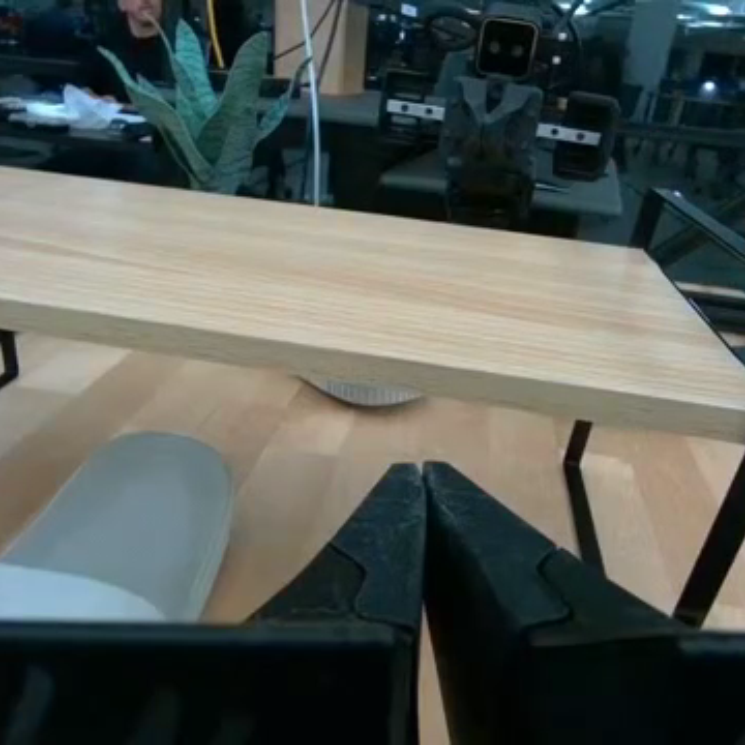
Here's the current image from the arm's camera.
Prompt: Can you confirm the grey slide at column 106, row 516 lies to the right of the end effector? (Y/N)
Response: N

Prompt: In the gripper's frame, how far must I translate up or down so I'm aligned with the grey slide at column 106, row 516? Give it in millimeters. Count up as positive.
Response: -110

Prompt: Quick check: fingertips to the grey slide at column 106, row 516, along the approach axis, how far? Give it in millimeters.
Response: 173

